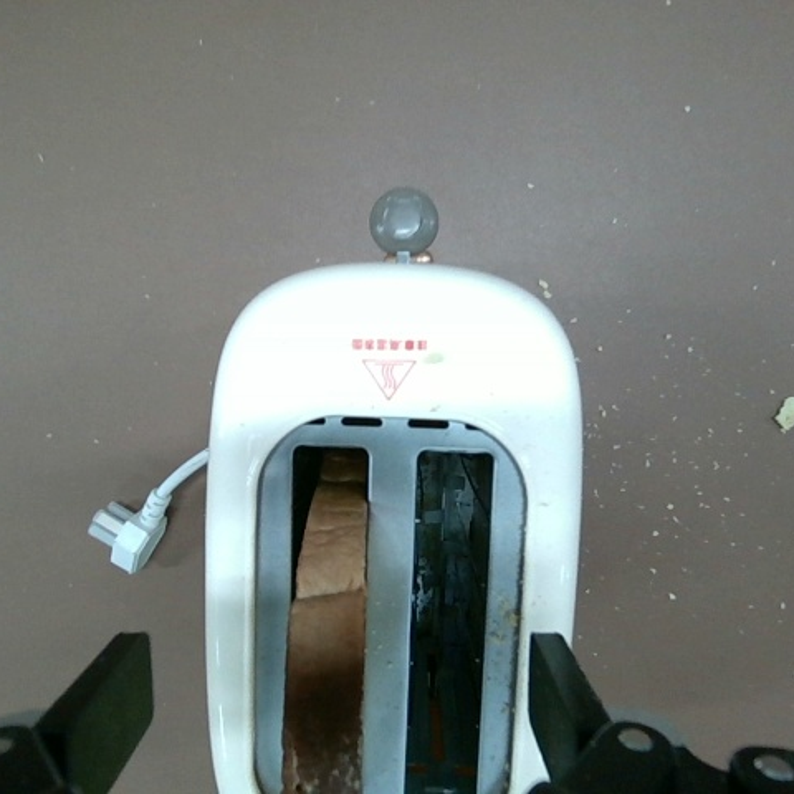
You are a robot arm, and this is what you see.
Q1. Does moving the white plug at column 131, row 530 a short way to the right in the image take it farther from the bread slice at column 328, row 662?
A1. No

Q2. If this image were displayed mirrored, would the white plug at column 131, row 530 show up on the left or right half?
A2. Right

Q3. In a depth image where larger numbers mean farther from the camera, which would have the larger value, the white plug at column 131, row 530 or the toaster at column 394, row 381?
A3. The white plug

